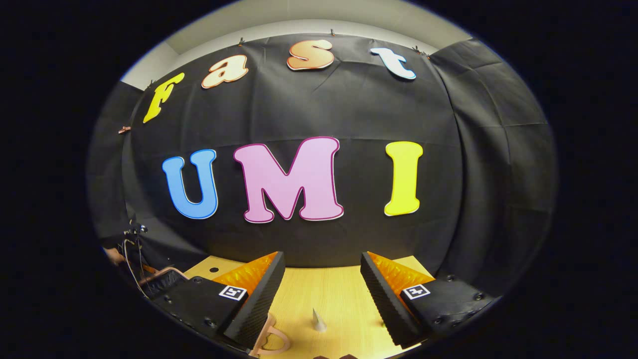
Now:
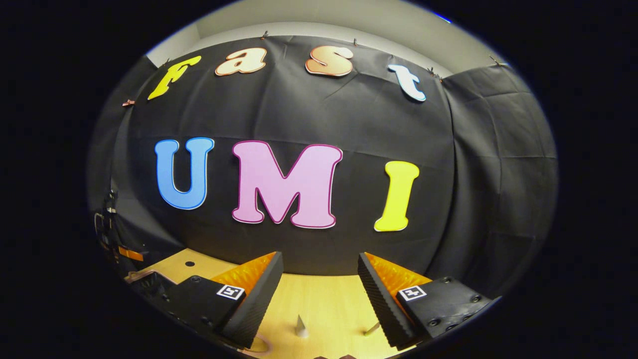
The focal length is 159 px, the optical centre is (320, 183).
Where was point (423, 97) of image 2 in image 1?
[413, 75]
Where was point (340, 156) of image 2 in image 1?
[337, 145]
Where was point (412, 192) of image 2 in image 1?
[419, 172]
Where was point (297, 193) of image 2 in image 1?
[301, 188]
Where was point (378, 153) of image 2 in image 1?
[376, 136]
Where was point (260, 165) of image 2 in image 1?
[262, 167]
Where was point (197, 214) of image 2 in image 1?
[213, 221]
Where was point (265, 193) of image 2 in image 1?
[271, 192]
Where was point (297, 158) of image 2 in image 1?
[295, 154]
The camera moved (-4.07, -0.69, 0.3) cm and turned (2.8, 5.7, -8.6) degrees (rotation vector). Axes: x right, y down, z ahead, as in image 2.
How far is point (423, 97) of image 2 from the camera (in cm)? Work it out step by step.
In image 1: (413, 75)
Lens distortion: too large to triangulate
Depth by eye ≈ 53.3 cm
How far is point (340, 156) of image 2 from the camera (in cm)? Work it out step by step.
In image 1: (337, 145)
Lens distortion: too large to triangulate
Depth by eye ≈ 50.8 cm
